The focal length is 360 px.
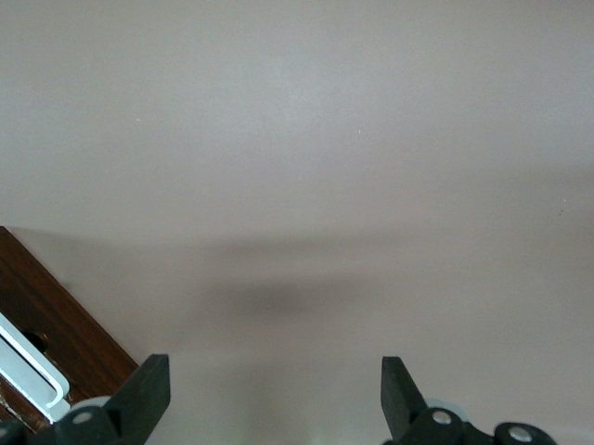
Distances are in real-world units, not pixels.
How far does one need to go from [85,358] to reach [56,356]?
0.145 ft

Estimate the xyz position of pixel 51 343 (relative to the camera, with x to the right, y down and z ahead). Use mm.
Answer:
(-358, 167, 516)

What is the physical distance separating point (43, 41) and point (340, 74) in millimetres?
406

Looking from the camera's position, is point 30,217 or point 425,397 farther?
point 425,397

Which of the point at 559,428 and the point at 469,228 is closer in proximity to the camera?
the point at 469,228

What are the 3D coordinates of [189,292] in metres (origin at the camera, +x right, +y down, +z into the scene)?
(-0.177, 0.105, 0.580)

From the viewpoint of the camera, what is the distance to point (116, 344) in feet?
1.98

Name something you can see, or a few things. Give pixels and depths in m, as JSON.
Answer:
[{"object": "handle", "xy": [27, 376], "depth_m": 0.426}]

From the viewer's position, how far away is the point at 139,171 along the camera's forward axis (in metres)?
0.53

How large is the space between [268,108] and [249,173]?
98 mm

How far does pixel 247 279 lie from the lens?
1.889 ft

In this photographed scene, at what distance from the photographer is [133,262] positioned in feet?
1.85

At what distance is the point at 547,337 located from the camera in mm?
611

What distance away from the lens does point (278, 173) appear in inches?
21.07

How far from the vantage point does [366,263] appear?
1.880 feet

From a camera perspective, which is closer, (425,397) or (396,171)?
(396,171)

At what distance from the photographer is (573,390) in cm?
63.6

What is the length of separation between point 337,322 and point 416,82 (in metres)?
0.39
